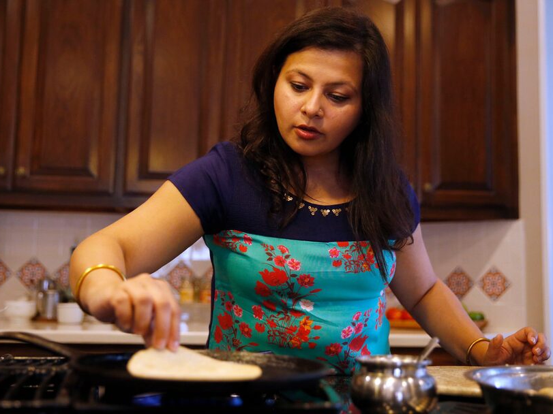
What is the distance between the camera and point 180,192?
3.78 ft

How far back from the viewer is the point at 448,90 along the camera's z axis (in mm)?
2823

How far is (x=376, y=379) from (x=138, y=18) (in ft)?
7.62

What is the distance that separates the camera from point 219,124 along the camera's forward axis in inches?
107

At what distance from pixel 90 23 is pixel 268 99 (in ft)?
5.36

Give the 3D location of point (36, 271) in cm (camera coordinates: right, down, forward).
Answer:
(-110, 29, 292)

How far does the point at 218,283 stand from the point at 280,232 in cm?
17

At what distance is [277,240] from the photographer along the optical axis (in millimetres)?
1202

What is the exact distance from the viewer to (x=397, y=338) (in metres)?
2.49

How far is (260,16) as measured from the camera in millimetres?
2764

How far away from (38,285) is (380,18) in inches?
75.4

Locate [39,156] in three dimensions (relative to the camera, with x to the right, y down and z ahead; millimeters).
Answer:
(-974, -206, 2620)

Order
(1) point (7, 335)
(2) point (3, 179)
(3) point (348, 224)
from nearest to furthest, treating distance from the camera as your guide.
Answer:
1. (1) point (7, 335)
2. (3) point (348, 224)
3. (2) point (3, 179)

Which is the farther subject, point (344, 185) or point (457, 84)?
point (457, 84)

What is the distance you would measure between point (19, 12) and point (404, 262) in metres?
2.04

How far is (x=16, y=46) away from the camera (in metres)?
2.63

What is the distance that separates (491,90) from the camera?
2857 mm

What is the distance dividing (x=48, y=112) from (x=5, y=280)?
82cm

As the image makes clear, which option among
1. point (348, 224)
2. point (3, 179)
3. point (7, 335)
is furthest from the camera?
point (3, 179)

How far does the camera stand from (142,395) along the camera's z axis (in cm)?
83

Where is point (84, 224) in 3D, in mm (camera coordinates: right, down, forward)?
(-897, 81, 2977)

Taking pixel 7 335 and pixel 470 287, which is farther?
pixel 470 287
